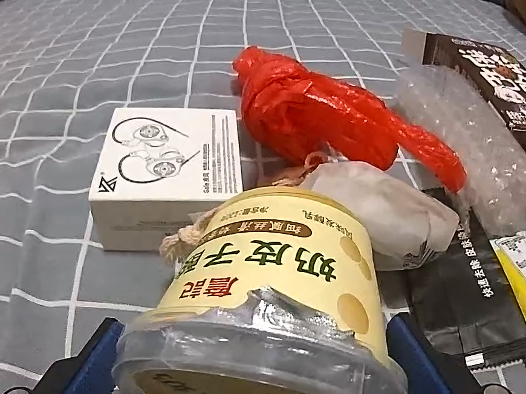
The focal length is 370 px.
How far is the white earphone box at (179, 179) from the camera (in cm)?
17.1
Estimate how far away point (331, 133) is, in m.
0.16
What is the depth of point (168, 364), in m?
0.08
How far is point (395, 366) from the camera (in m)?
0.09
